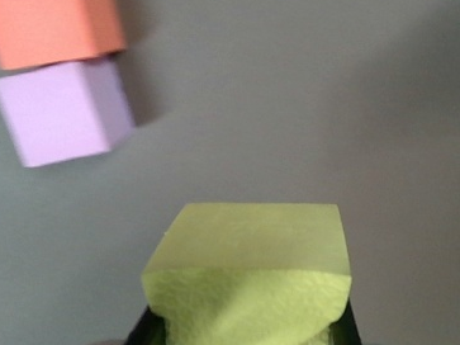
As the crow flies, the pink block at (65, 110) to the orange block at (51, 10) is 6 cm.
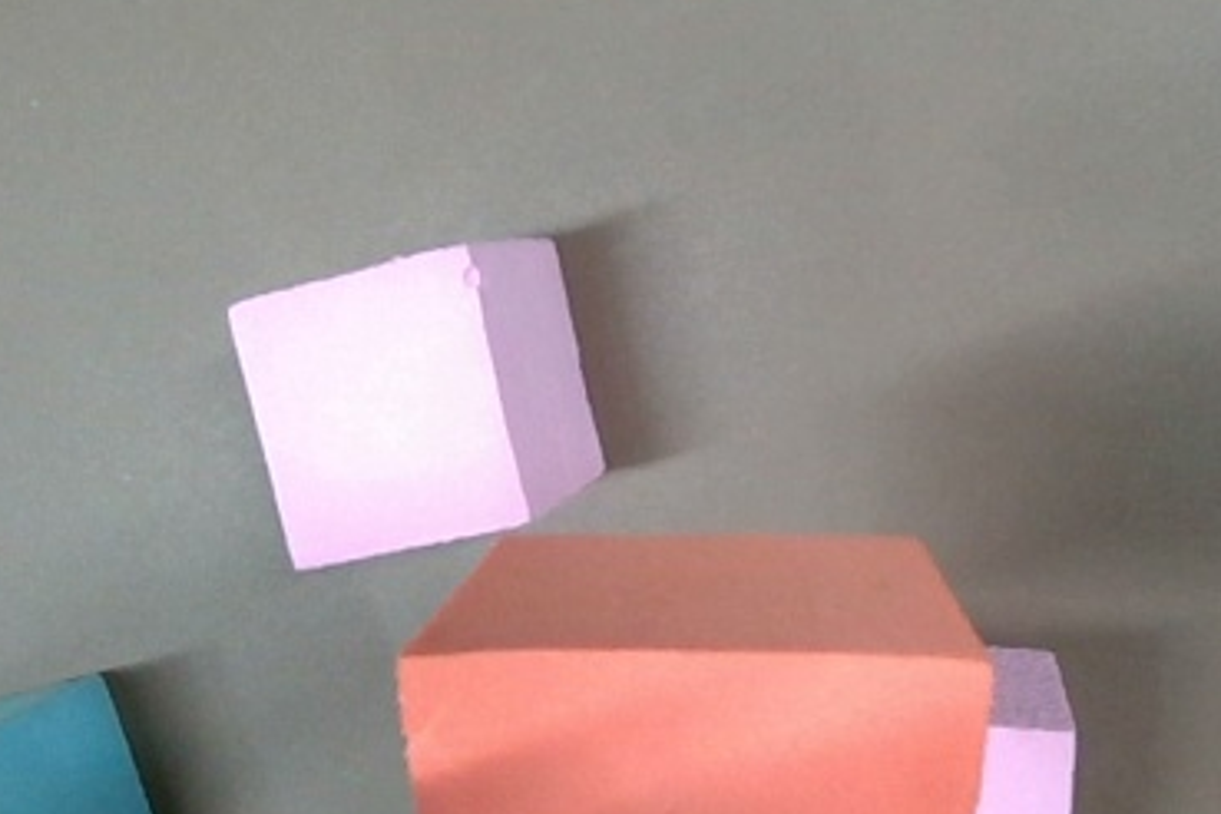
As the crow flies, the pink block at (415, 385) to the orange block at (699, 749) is 17 cm.
